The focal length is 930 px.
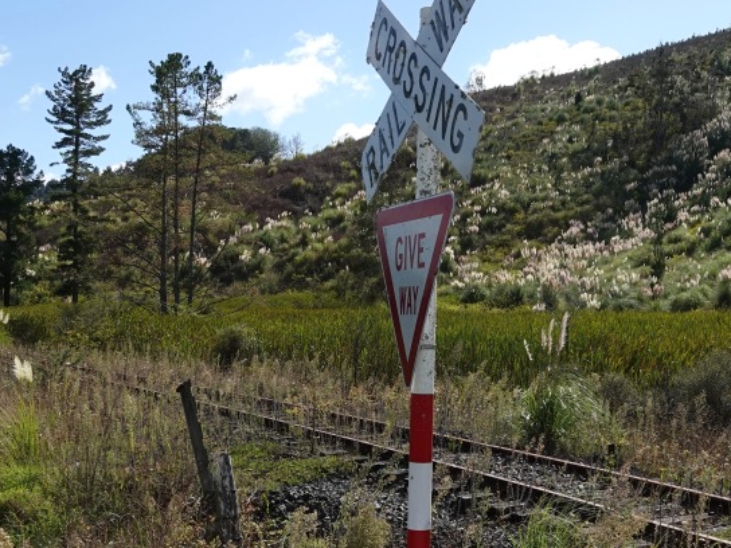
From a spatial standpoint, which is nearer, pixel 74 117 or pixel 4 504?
pixel 4 504

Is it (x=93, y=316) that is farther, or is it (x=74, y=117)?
(x=74, y=117)

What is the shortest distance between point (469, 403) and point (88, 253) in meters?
42.9

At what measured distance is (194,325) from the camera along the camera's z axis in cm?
2366

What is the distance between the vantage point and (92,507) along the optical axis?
7.00 metres

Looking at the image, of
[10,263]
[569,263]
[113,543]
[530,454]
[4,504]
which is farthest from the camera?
[10,263]

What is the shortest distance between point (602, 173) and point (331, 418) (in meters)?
40.8

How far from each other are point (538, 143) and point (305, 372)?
153ft

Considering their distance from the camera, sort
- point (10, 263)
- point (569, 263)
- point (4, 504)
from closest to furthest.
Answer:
point (4, 504), point (569, 263), point (10, 263)

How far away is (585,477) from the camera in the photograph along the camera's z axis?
8.21m

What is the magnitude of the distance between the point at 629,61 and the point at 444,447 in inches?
2885

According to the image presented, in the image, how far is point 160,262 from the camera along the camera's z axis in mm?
41223

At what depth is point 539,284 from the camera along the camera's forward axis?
32.6m

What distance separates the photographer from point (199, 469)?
660 centimetres

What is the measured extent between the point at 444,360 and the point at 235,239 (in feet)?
130

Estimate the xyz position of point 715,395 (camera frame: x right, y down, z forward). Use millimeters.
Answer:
(4103, 1426, 10553)

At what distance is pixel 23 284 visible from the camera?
182 ft

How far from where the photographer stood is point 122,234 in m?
41.3

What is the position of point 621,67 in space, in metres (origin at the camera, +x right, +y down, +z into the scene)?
(21.25, -17.12, 75.01)

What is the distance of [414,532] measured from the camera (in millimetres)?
3567

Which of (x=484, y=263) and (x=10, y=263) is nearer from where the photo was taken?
(x=484, y=263)

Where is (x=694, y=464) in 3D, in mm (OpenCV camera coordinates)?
(2819, 1632, 7750)

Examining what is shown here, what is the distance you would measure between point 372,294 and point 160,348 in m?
14.6
